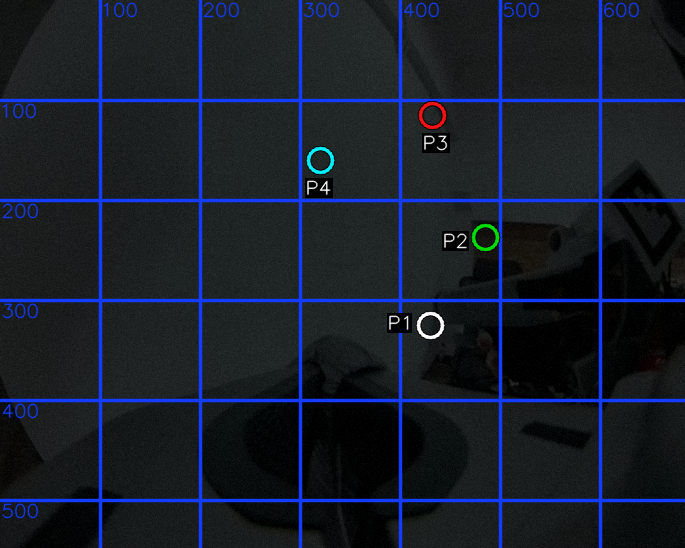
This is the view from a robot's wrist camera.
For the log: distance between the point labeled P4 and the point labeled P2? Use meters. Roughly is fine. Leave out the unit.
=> 2.1
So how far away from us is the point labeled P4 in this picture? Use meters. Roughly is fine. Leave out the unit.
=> 0.5
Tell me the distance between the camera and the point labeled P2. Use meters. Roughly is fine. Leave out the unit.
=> 1.9
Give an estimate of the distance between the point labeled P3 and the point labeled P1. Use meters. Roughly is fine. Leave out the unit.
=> 1.4
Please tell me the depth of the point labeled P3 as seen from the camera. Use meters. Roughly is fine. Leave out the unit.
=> 1.2
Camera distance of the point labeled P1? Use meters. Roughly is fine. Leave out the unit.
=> 1.6
